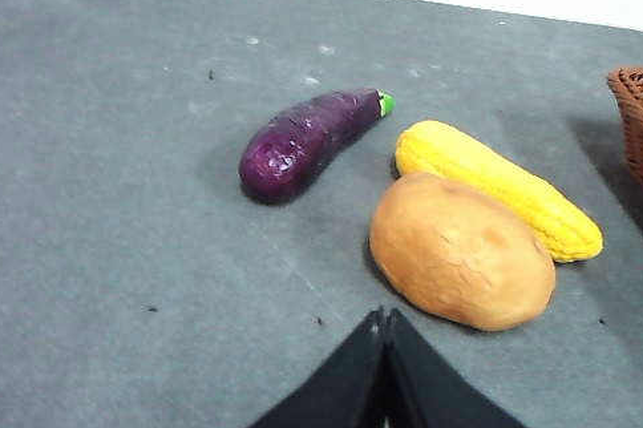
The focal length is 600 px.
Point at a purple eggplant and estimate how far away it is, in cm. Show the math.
Position in the image: (287, 153)
Opposite edges: (287, 109), (332, 158)
Apparent span = √((332 - 287)² + (158 - 109)²) = 67 px
Actual span ≈ 4.0 cm
Distance from the camera = focal length · actual span / apparent span = 600 · 4.0 / 67 = 35.8 cm
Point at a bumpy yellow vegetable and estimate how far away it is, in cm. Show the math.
Position in the image: (432, 146)
Opposite edges: (401, 135), (600, 247)
Apparent span = √((600 - 401)² + (247 - 135)²) = 228 px
Actual span ≈ 13.2 cm
Distance from the camera = focal length · actual span / apparent span = 600 · 13.2 / 228 = 34.7 cm
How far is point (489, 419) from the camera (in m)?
0.08
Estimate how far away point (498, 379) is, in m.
0.27
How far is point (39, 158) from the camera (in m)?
0.33
